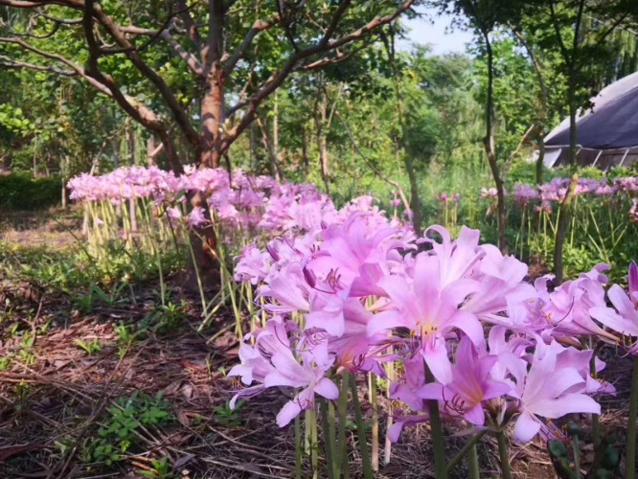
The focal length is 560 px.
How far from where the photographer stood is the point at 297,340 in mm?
1027

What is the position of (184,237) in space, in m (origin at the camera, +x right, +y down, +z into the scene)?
(-1.13, -0.02, 4.77)

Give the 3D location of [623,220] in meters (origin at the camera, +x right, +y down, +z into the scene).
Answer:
(3.38, -0.21, 6.10)

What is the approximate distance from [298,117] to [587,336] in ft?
38.2

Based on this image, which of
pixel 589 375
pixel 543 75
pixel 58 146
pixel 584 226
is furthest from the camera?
pixel 58 146

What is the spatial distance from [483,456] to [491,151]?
10.1 feet

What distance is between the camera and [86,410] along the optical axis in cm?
252

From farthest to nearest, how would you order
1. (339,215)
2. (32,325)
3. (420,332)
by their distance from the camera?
(32,325) > (339,215) > (420,332)

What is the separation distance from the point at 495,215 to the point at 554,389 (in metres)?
7.38

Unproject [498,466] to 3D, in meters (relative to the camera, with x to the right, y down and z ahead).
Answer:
(0.66, 0.83, 2.04)

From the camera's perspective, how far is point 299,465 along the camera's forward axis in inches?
61.0

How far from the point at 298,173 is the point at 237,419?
35.1 feet

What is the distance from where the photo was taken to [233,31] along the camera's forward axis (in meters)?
5.88

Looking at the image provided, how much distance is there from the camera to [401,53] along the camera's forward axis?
8.81 metres

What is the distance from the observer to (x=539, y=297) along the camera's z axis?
78 centimetres

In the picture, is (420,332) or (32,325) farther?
(32,325)

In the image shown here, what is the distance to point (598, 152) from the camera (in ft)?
61.0

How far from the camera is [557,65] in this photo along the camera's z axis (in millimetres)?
4698

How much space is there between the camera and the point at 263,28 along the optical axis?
4.46m

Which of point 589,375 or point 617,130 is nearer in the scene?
point 589,375

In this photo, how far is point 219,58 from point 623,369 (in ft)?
11.2

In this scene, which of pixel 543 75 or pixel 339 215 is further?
pixel 543 75

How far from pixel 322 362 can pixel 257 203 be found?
2466 millimetres
